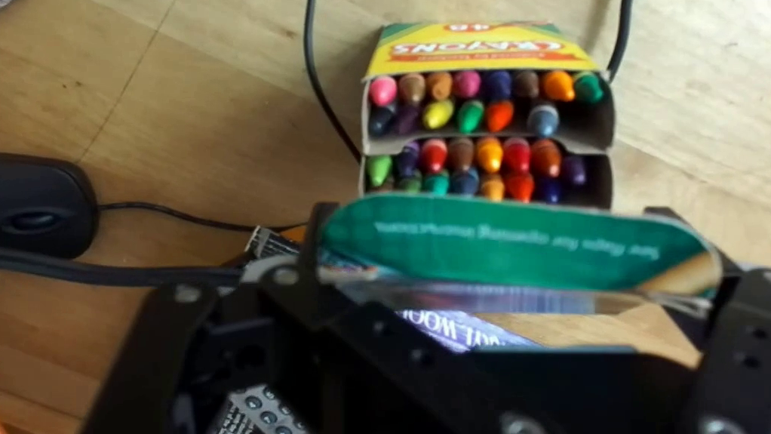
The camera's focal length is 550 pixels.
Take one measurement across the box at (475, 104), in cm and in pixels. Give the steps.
Real span ≈ 7.2 cm
Endpoints: (363, 93), (614, 119)
Span in pixels = √((614 - 363)² + (119 - 93)²) = 252 px
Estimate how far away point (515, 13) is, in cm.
24.4
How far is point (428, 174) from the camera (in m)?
0.158
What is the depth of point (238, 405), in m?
0.227
